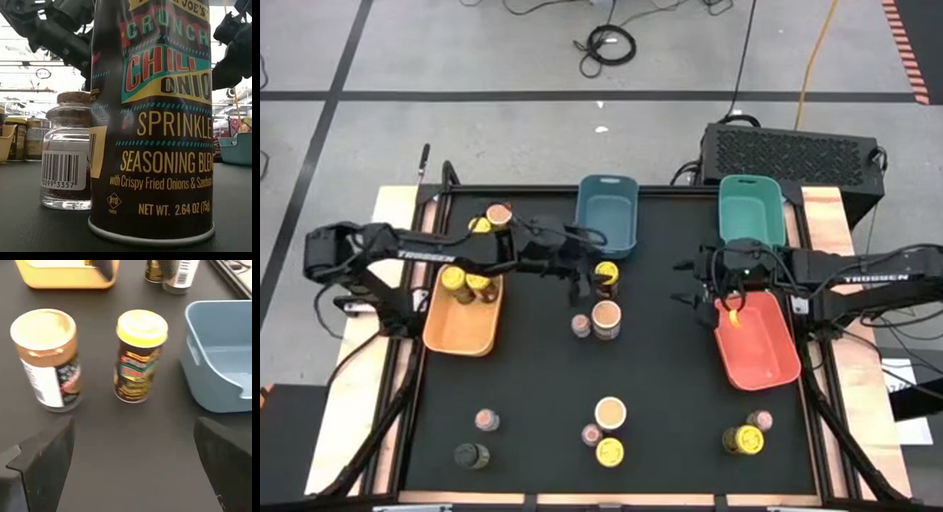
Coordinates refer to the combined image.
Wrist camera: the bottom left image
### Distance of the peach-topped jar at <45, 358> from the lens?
19.8 cm.

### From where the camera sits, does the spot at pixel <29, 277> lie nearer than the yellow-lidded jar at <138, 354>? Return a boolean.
False

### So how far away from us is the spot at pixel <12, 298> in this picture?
41.5 cm.

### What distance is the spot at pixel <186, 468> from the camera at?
25.3 cm.

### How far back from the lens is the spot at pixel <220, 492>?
8.6 cm.

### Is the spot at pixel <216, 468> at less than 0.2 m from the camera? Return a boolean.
True

